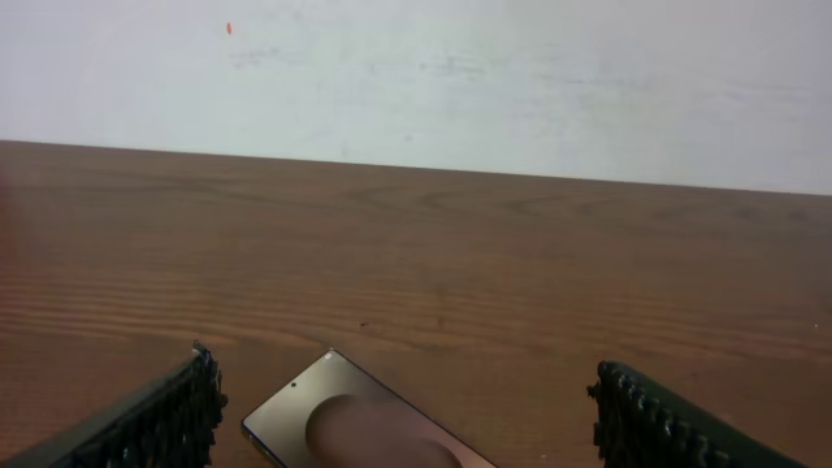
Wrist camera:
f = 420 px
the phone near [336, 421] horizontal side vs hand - Left.
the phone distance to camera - 25.6 centimeters.
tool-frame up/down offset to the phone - Down 14.3 centimeters.
